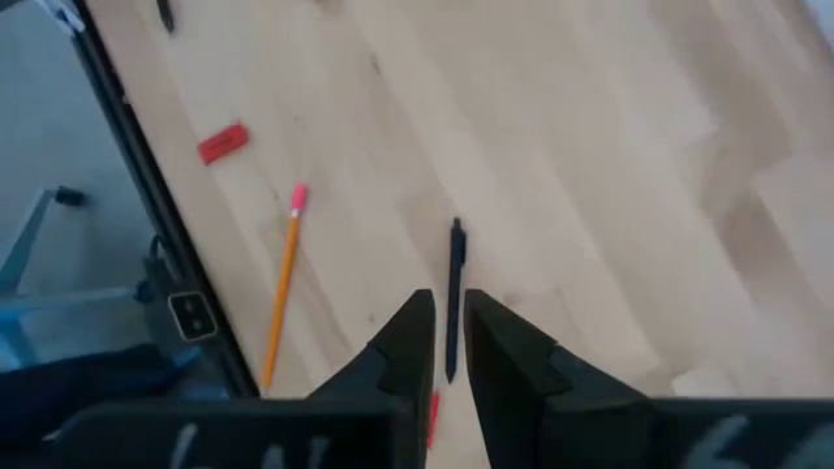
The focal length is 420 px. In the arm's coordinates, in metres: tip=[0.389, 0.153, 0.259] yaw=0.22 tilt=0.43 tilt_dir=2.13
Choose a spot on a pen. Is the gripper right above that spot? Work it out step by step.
Pen: pixel (452, 293)
Going straight down, the gripper lands at: (474, 269)
Offset right in the picture ≈ -0.018 m
Offset up in the picture ≈ -0.022 m
Picture right, in the arm's axes = (cos(yaw), sin(yaw)) = (cos(0.22), sin(0.22)) = (0.976, 0.218)
Picture up, in the arm's axes = (-sin(yaw), cos(yaw)) = (-0.218, 0.976)
Move = offset right × picture right + offset up × picture up = -0.018 × (0.976, 0.218) + (-0.022) × (-0.218, 0.976) = (-0.013, -0.025) m
New position = tip + move = (0.389, 0.153) + (-0.013, -0.025) = (0.376, 0.128) m
Distance to move = √((-0.013)² + (-0.025)²) = 0.028 m
Lined up (within 0.02 m)? 0.028 ≥ 0.02, so no
